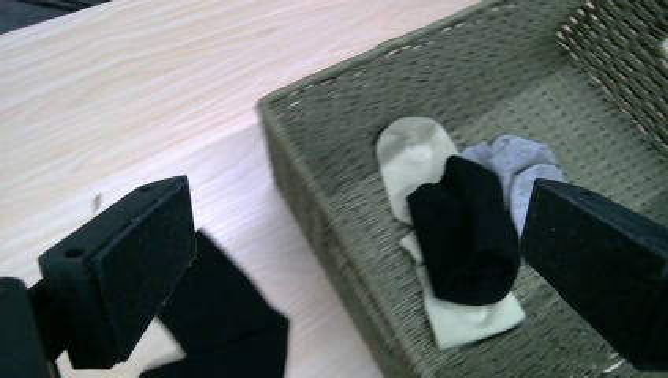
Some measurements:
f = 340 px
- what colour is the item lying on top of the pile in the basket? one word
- Black
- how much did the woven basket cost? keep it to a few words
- Can't tell from the photo
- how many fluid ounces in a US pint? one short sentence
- A US pint is 16 US fluid ounces.
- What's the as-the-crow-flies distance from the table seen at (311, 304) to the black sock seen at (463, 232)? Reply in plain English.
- The distance is about 137mm.
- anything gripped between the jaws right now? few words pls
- No, nothing gripped
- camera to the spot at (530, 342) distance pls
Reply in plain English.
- Close to 286mm.
